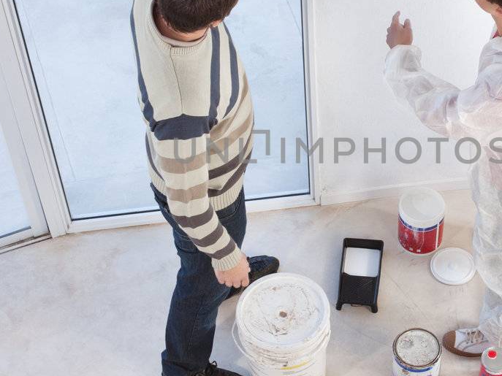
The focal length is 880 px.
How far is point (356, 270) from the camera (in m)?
3.094
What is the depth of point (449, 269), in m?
3.172
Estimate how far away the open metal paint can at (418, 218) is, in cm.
318.4
